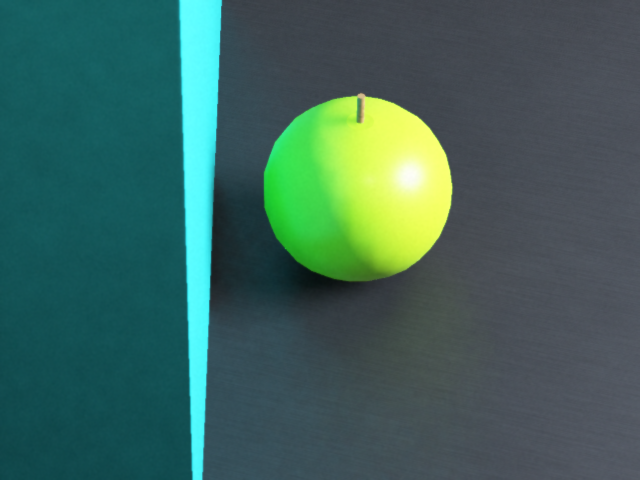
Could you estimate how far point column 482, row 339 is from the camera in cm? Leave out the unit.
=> 69.4
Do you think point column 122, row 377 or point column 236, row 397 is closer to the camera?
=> point column 122, row 377
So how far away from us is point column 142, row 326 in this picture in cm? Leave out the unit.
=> 53.4
